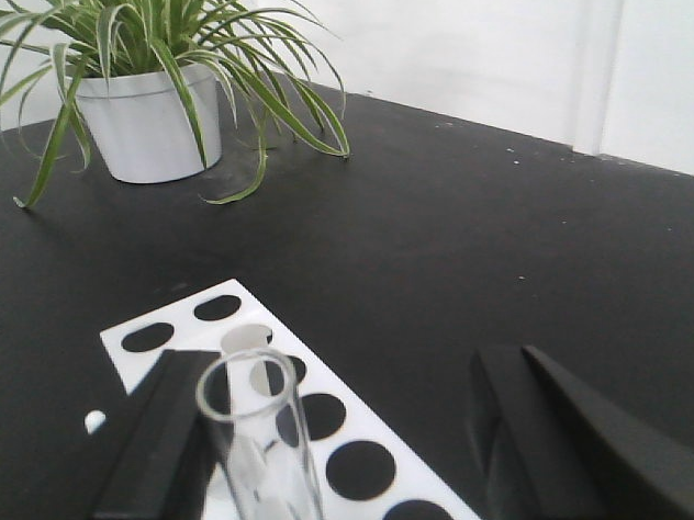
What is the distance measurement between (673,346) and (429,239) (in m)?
0.212

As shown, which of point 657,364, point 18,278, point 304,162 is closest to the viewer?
point 657,364

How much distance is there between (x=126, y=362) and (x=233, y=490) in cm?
14.7

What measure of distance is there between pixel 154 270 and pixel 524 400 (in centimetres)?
44.4

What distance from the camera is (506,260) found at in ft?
1.526

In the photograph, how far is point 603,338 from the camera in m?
0.374

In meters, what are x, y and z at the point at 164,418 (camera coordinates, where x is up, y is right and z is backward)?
(-0.025, -0.029, -0.089)

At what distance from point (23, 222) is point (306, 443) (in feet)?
1.946

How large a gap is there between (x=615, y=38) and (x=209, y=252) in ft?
1.597

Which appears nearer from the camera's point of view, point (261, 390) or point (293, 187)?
point (261, 390)

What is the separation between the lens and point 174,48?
0.581 metres

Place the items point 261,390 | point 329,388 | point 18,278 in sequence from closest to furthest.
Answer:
point 261,390, point 329,388, point 18,278

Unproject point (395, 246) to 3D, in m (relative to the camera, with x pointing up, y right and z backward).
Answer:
(0.012, 0.045, -0.499)

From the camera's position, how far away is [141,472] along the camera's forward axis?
0.077 m

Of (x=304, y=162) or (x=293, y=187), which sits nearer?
(x=293, y=187)

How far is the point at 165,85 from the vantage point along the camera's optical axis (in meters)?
0.592

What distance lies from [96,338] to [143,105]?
0.300 meters

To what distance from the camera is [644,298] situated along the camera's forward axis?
0.409m

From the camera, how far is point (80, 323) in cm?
42.7

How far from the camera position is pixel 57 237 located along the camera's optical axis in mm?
561

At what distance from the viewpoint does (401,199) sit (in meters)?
0.587

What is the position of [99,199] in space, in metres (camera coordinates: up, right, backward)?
(0.072, -0.292, -0.641)

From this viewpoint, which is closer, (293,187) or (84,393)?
(84,393)
